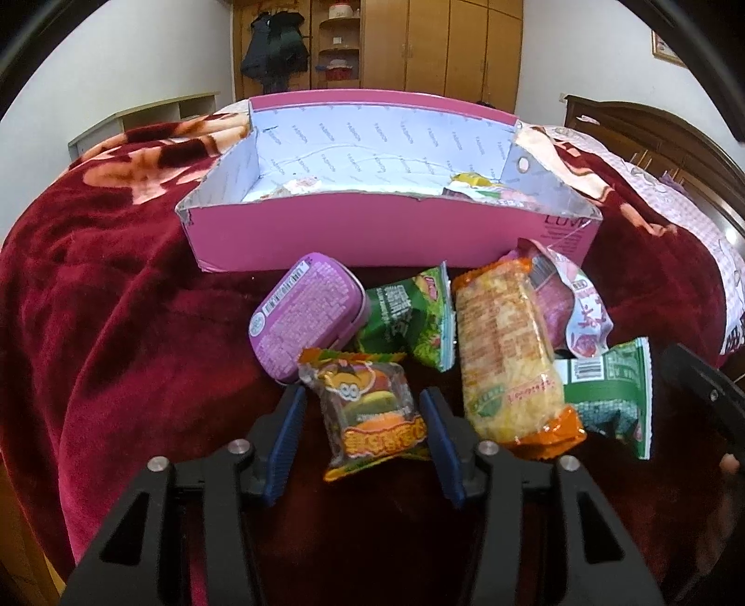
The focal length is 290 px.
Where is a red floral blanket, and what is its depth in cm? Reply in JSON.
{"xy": [128, 361], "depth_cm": 11.1}
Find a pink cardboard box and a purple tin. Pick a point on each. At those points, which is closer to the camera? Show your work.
Pink cardboard box: at (378, 154), depth ≈ 26.0 cm
Purple tin: at (319, 306), depth ≈ 12.0 cm
Compare the depths: 12.0 < 26.0
Answer: purple tin
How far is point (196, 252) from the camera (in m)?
0.149
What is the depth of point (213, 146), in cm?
34.8
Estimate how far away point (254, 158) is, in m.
0.242
